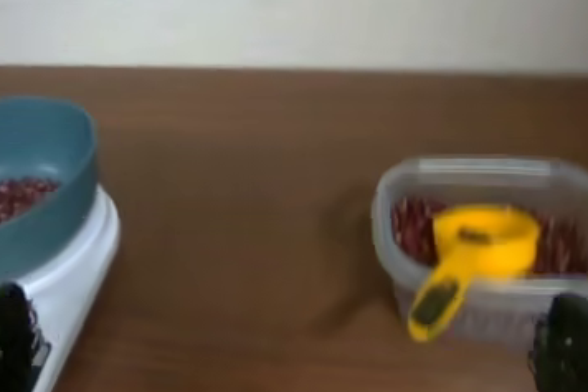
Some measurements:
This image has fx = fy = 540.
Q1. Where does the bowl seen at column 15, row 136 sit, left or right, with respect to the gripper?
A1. Easy: left.

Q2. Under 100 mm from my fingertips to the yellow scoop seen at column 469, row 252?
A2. no

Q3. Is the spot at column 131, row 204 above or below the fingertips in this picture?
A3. The spot at column 131, row 204 appears above the fingertips in the picture.

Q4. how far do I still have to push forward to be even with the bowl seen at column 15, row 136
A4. Approximately 32.2 cm.

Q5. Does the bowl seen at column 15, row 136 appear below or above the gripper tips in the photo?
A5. The bowl seen at column 15, row 136 appears above the gripper tips in the photo.

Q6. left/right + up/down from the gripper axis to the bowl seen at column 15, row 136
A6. The sideways and vertical offset from the gripper's axis to the bowl seen at column 15, row 136 is 23.0 cm to the left and 12.6 cm down.

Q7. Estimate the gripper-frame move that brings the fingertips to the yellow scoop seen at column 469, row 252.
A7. Go 10.6 cm to the right, 13.5 cm down and 18.8 cm forward.

